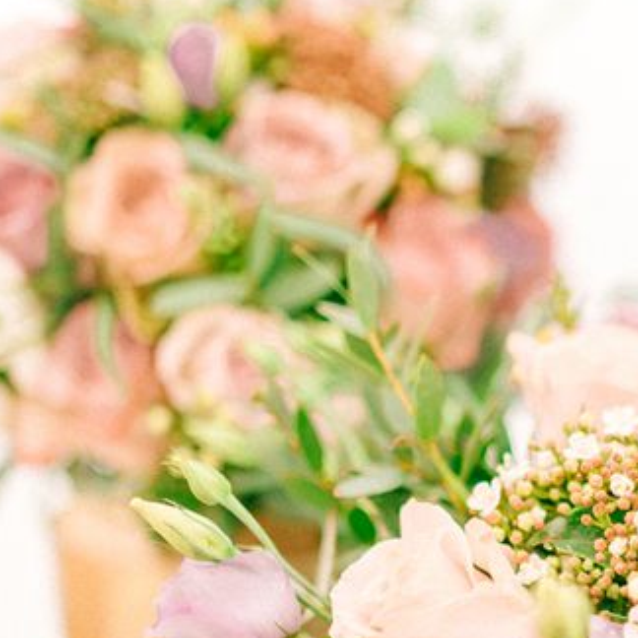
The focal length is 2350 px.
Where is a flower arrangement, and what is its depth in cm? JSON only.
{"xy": [623, 607], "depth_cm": 70.1}
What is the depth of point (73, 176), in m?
0.975
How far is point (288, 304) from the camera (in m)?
0.994
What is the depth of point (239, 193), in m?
0.997
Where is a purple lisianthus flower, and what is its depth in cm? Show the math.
Location: (229, 613)
Opposite edges: (156, 619), (300, 607)
Size in pixels = √((300 − 156)² + (619 − 607)²) = 144 px
Actual size ≈ 4.2 cm
Depth = focal length × actual size / size in pixels = 2350 × 4.2 / 144 = 68.5 cm
